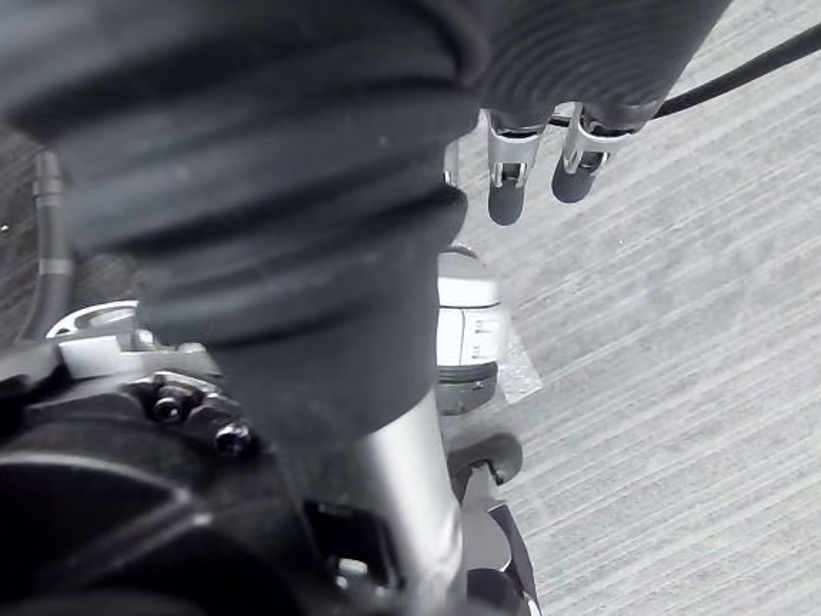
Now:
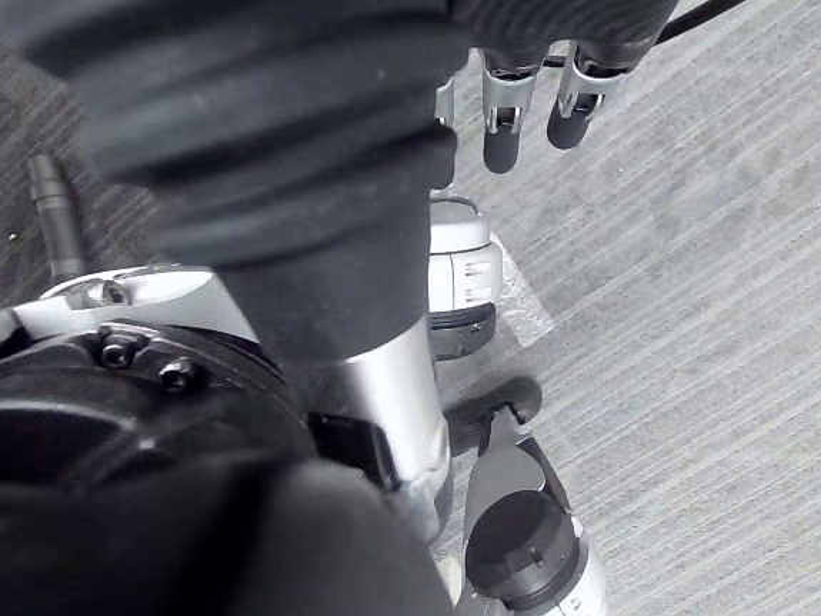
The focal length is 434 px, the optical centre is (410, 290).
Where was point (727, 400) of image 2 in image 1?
[706, 482]
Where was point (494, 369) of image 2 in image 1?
[478, 423]
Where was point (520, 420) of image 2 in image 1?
[498, 481]
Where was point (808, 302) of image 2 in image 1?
[791, 392]
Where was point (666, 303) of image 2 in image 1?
[653, 377]
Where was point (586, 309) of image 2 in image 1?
[574, 373]
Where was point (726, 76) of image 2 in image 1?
[726, 168]
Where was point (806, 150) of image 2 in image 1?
[796, 246]
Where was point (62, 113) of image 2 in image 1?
hidden
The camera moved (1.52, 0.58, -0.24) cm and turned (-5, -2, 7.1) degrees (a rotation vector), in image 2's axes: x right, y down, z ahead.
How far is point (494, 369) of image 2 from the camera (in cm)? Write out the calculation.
Match in image 1: (478, 423)
Lens distortion: small
Without the rotation = (478, 423) rotated by (5, 2, -7.1) degrees = (505, 373)
Shift in x = 505 − 494 = 11 px
Pixels from centre = 505 − 410 = 95 px
Depth = (focal length × move right − pixels from centre × move ahead) / shift = (434 × 1.52 − 95 × (-0.24)) / 11 = (659.68 − (-22.8)) / 11 = 682.48 / 11 = 62.0 cm
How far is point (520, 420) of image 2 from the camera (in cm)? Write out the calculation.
Match in image 1: (498, 481)
Lens distortion: small
Without the rotation = (498, 481) rotated by (5, 2, -7.1) degrees = (531, 426)
Shift in x = 531 − 520 = 11 px
Pixels from centre = 531 − 410 = 121 px
Depth = (focal length × move right − pixels from centre × move ahead) / shift = (434 × 1.52 − 121 × (-0.24)) / 11 = (659.68 − (-29.04)) / 11 = 688.72 / 11 = 62.6 cm
